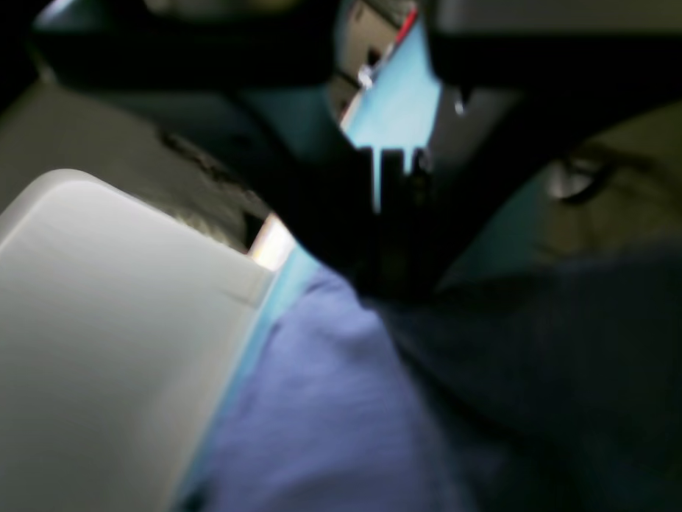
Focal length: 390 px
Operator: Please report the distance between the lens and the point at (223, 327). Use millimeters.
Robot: 914
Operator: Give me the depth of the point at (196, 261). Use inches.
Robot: 37.7
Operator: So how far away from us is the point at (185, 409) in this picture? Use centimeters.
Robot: 81.4
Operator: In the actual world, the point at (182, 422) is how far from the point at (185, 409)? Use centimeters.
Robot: 2.2
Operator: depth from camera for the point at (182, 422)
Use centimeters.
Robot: 80.2
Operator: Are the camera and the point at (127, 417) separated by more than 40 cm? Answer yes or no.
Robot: yes
